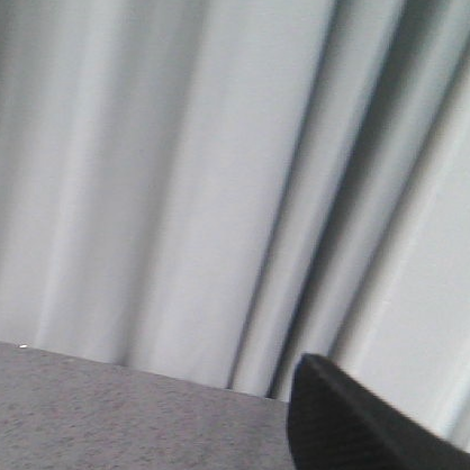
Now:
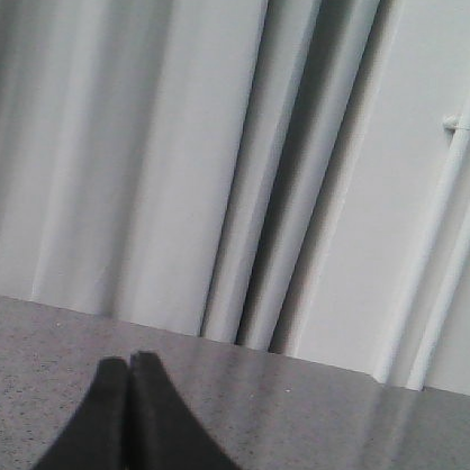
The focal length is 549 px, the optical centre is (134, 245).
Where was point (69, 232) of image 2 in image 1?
[77, 276]
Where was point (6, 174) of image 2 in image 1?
[5, 206]
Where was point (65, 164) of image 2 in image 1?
[72, 202]
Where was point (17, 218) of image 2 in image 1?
[19, 255]
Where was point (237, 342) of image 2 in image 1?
[270, 393]
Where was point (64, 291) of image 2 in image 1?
[74, 339]
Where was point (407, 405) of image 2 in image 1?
out of view
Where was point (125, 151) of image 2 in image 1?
[143, 184]
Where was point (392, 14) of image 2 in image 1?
out of view
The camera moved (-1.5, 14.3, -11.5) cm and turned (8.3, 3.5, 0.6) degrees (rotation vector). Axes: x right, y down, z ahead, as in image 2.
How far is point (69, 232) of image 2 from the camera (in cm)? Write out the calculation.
In image 1: (77, 276)
Lens distortion: small
With the camera's turn undone = (77, 276) rotated by (-8.3, -3.5, -0.6) degrees = (42, 358)
Shift in y = 358 - 232 = 126 px
Pixels from centre = 358 - 245 = 113 px
Depth = (focal length * move down - pixels from centre * move ahead) / shift = (549 * 14.3 - 113 * (-11.5)) / 126 = (7850.7 - (-1299.5)) / 126 = 9150.2 / 126 = 72.6 cm
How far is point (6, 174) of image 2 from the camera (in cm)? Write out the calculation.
In image 1: (5, 206)
Lens distortion: small
With the camera's turn undone = (5, 206) rotated by (-8.3, -3.5, -0.6) degrees = (-31, 287)
Shift in y = 287 - 174 = 113 px
Pixels from centre = 287 - 245 = 42 px
Depth = (focal length * move down - pixels from centre * move ahead) / shift = (549 * 14.3 - 42 * (-11.5)) / 113 = (7850.7 - (-483)) / 113 = 8333.7 / 113 = 73.7 cm
